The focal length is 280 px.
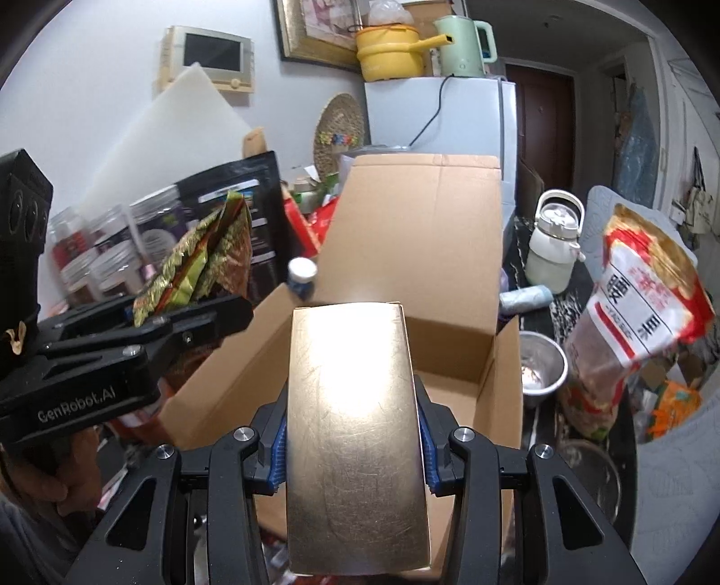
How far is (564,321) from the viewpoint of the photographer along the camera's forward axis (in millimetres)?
378

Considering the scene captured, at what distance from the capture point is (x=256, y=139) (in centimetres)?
30.4

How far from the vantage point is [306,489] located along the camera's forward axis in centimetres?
7.5

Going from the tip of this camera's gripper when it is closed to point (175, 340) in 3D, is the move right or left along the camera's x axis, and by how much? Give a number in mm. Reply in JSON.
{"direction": "left", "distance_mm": 73}

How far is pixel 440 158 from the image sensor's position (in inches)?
13.73

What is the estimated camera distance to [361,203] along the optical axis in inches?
14.42

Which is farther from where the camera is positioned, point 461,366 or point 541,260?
point 541,260

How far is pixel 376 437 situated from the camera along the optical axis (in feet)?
0.280

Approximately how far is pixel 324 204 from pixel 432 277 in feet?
1.104

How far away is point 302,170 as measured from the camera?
701 millimetres

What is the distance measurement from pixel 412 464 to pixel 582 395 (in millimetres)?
266

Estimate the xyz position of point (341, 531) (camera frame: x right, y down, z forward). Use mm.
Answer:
(-4, 70, 66)

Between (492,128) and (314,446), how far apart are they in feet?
3.119

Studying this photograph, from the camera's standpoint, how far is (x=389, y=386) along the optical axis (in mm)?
97

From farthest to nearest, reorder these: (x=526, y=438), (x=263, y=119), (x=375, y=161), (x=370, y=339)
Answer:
1. (x=263, y=119)
2. (x=375, y=161)
3. (x=526, y=438)
4. (x=370, y=339)

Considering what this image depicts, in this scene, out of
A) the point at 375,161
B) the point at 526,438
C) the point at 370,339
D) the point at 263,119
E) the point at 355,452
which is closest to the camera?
the point at 355,452

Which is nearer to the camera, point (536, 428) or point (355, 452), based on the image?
point (355, 452)

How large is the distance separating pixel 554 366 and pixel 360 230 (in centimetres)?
30.5

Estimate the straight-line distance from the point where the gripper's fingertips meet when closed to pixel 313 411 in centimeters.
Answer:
4.1

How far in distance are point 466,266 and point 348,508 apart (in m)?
0.279

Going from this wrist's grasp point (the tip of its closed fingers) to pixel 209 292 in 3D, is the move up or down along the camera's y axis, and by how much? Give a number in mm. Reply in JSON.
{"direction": "up", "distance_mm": 43}

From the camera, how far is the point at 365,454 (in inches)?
3.22

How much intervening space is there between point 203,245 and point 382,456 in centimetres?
11.6

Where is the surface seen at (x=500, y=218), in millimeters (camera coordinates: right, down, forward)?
(179, -109, 293)

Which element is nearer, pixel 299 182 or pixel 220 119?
pixel 220 119

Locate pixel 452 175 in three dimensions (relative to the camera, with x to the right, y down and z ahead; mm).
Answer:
(135, -181, 333)

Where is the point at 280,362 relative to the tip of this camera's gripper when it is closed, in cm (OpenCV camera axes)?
(-9.0, 3.1, 19.2)
